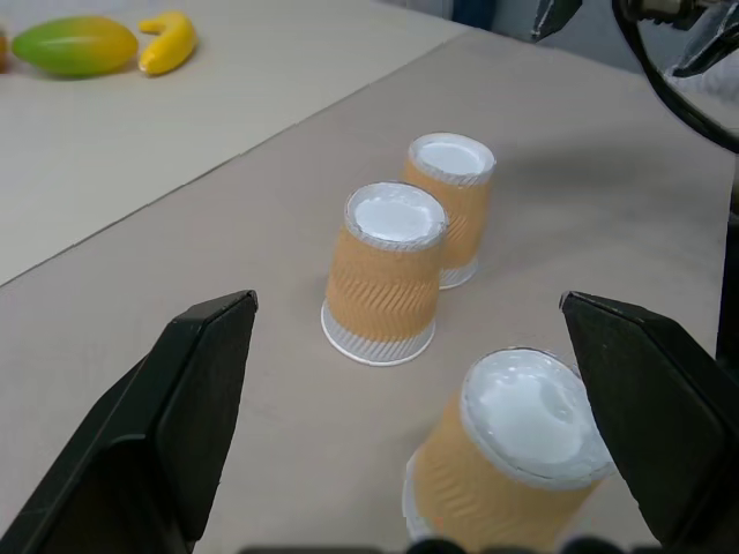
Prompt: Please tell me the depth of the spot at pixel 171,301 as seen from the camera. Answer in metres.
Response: 0.288 m

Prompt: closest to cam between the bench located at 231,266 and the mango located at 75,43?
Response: The bench

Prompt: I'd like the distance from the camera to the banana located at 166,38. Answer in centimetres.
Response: 53.3 cm

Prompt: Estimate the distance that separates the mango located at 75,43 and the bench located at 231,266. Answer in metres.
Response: 0.364 m

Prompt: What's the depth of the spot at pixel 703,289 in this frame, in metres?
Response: 0.343 m

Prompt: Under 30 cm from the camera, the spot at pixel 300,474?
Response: Yes

